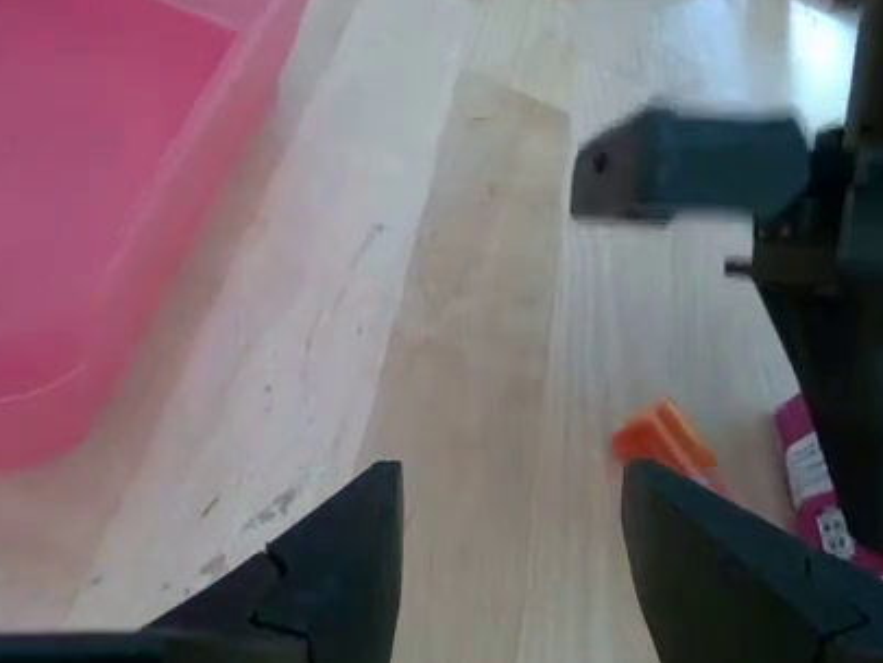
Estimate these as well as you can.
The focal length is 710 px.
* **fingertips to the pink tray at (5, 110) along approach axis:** 105 millimeters
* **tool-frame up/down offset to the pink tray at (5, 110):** Up by 54 millimeters
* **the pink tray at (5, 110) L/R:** Left
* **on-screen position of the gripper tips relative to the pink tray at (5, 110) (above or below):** Below
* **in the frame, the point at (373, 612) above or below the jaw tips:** Below
